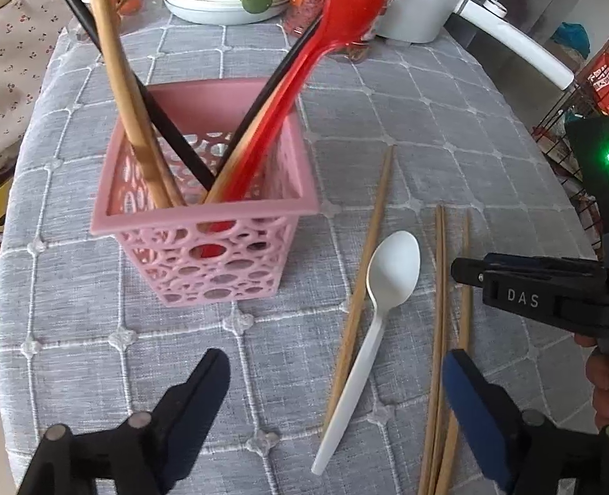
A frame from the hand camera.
Operator: what depth is the white spoon at (375,328) at
Robot: ~0.178 m
Operator: what depth is the surface at (382,280) at
Robot: ~0.203 m
Operator: what depth is the surface at (287,35) at
Robot: ~0.323 m
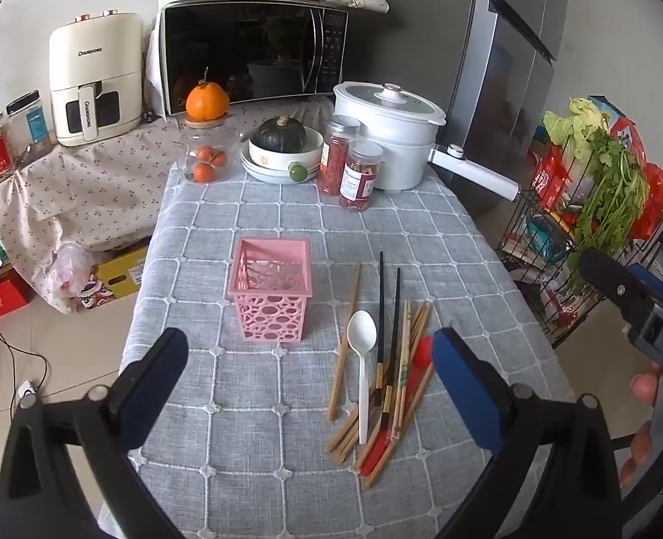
Operator: what depth is the dark squash at (283,145) at
Robot: ~0.497 m
Operator: what depth is the long handle at (481,173) at
Robot: ~0.508 m
Operator: what depth is the red spoon at (415,367) at
Robot: ~0.322 m
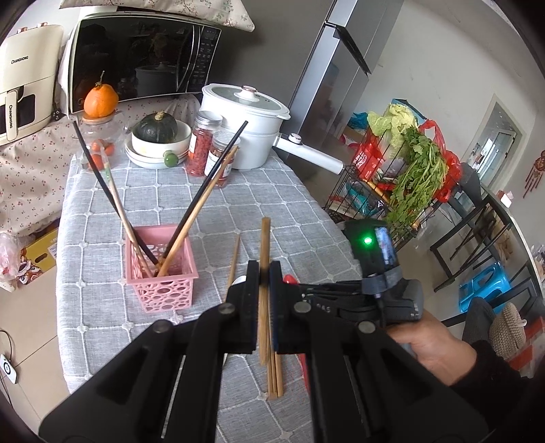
Operator: what depth is the grey checked tablecloth at (238,191) at
Robot: ~0.483 m
Operator: what depth is the surface at (189,113) at
Robot: ~0.670 m
Operator: what depth is the surface at (329,91) at
Robot: ~0.667 m
